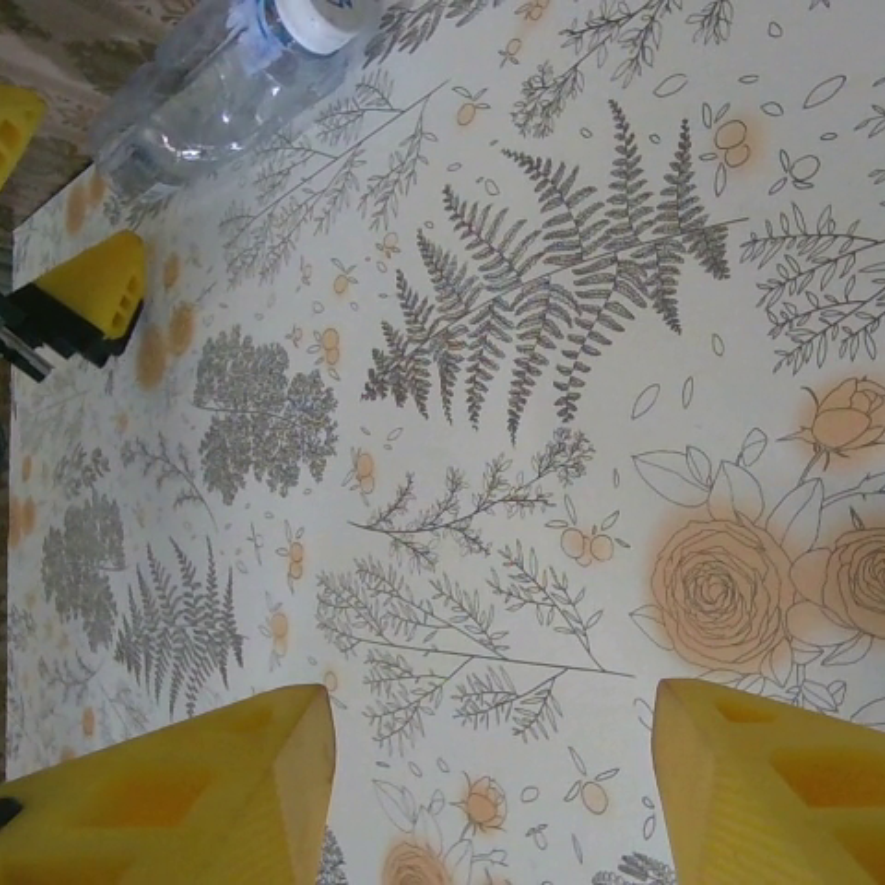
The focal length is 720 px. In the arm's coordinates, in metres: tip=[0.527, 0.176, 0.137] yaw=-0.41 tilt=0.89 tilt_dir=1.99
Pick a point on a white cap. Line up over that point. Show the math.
White cap: at (321, 26)
Spot straight below the gripper: (804, 618)
Gap right in the picture ≈ -0.151 m
Gap up in the picture ≈ 0.218 m
Picture right, in the arm's axes = (cos(yaw), sin(yaw)) = (cos(-0.41), sin(-0.41)) = (0.917, -0.399)
Picture up, in the arm's axes = (-sin(yaw), cos(yaw)) = (0.399, 0.917)
Move = gap right · picture right + gap up · picture up = -0.151 · (0.917, -0.399) + 0.218 · (0.399, 0.917) = (-0.051, 0.260) m
Target = tip + move = (0.527, 0.176) + (-0.051, 0.260) = (0.476, 0.436) m
Length of the move = √((-0.051)² + 0.260²) = 0.265 m
Already lined up (within 0.02 m)? 0.265 ≥ 0.02, so no
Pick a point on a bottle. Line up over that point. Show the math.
Bottle: at (244, 65)
Spot straight below the gripper: (804, 618)
Gap right in the picture ≈ -0.201 m
Gap up in the picture ≈ 0.222 m
Picture right, in the arm's axes = (cos(yaw), sin(yaw)) = (cos(-0.41), sin(-0.41)) = (0.917, -0.399)
Picture up, in the arm's axes = (-sin(yaw), cos(yaw)) = (0.399, 0.917)
Move = gap right · picture right + gap up · picture up = -0.201 · (0.917, -0.399) + 0.222 · (0.399, 0.917) = (-0.096, 0.284) m
Target = tip + move = (0.527, 0.176) + (-0.096, 0.284) = (0.431, 0.460) m
Length of the move = √((-0.096)² + 0.284²) = 0.300 m
Already lined up (within 0.02 m)? 0.300 ≥ 0.02, so no
